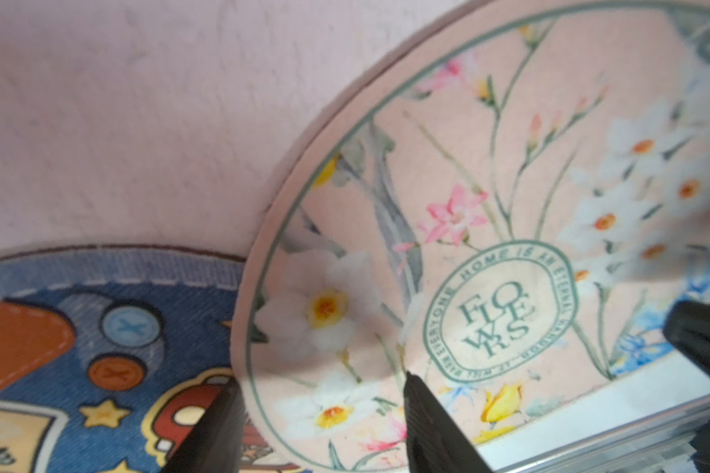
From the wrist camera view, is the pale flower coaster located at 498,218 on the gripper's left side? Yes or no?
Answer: No
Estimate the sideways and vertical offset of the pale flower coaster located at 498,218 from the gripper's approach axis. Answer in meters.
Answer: Right: 0.050 m, up: 0.050 m
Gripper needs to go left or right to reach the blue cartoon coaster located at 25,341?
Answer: Left
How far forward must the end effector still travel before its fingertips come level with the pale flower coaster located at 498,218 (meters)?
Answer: 0.015 m
